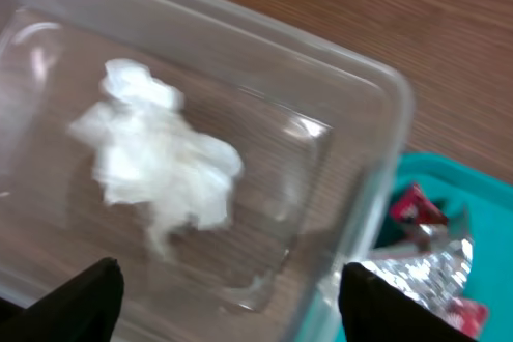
How much distance separates the camera from the crinkled silver foil wrapper, in cm? Number only. 22.1
What side-to-side motion aligns the claw with the crinkled silver foil wrapper, in cm? right 13.0
In the camera's picture, would you move the gripper up or down to point at the crinkled silver foil wrapper? down
